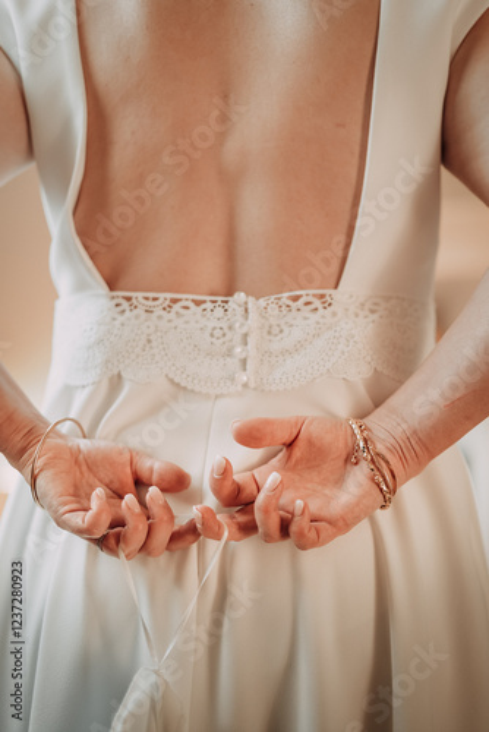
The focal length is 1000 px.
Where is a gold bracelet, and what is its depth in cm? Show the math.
Location: (38, 453)
Opposite edges: (32, 498), (65, 417)
Size in pixels = sqrt((65 - 32)**2 + (498 - 417)**2) = 87 px
Physical size ~ 6.4 cm
Distance from the camera = focal length * physical size / size in pixels = 1000 * 6.4 / 87 = 73.6 cm
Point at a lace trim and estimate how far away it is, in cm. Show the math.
Location: (239, 337)
Opposite edges: (54, 340), (429, 337)
Size in pixels = sqrt((429 - 54)**2 + (340 - 337)**2) = 375 px
Physical size ~ 29.0 cm
Distance from the camera = focal length * physical size / size in pixels = 1000 * 29.0 / 375 = 77.3 cm
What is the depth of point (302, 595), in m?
0.697
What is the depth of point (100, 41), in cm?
81.6
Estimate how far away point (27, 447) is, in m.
0.763
